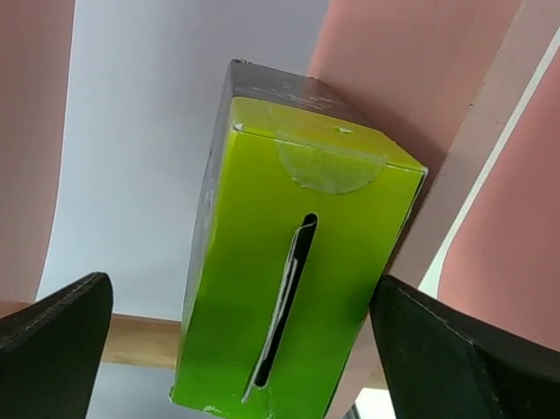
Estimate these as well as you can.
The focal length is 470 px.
Prompt: What's the camera depth reading for the point at (x=449, y=71)?
Response: 163 millimetres

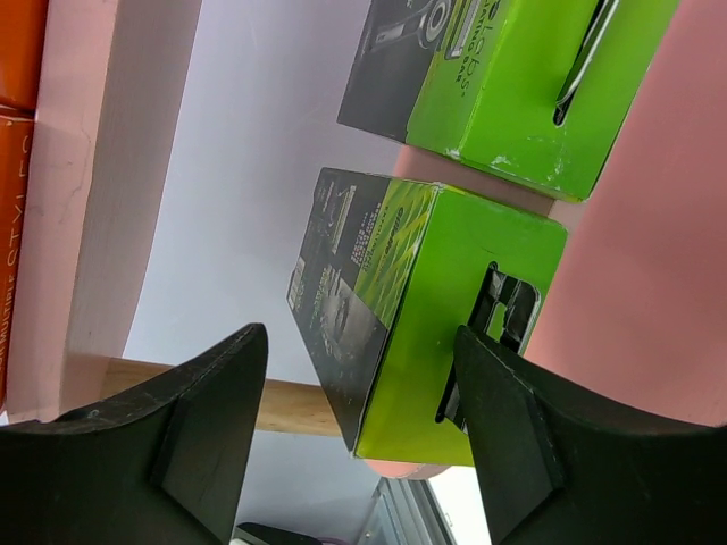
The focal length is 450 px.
Prompt: What's the camera depth reading for the point at (x=227, y=195)?
Response: 428 millimetres

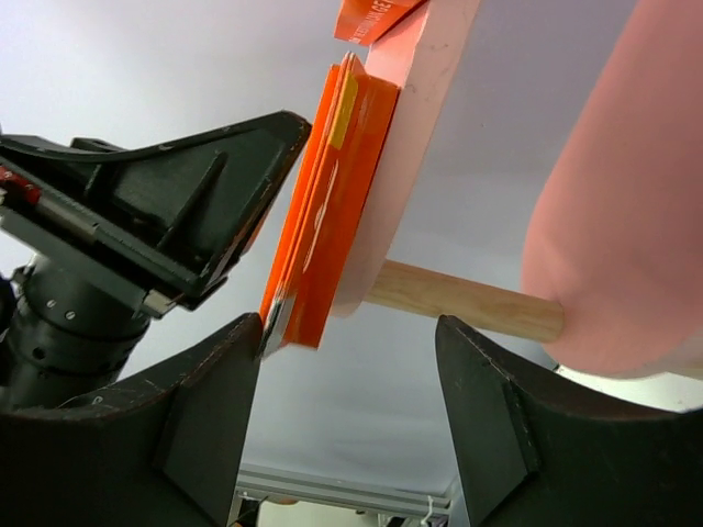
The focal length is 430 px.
Prompt: What's the camera depth reading for the point at (x=458, y=26)?
Response: 135 millimetres

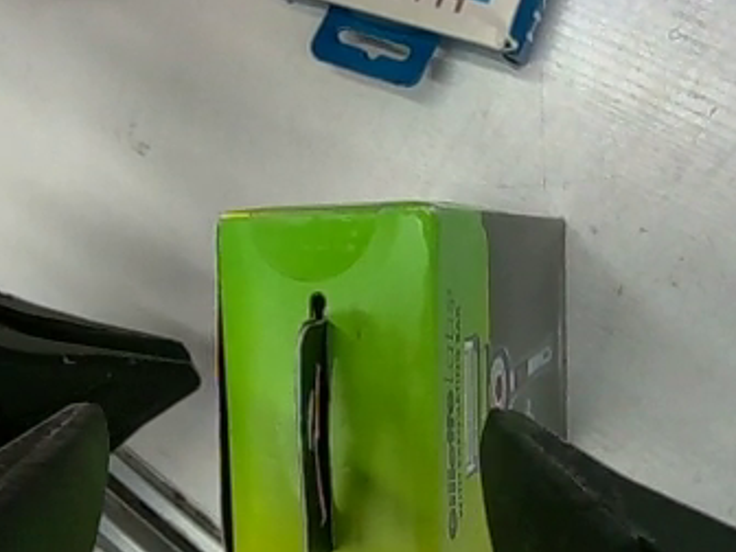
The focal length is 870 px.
Prompt: What's the camera depth reading for the point at (x=673, y=515)?
Response: 95 millimetres

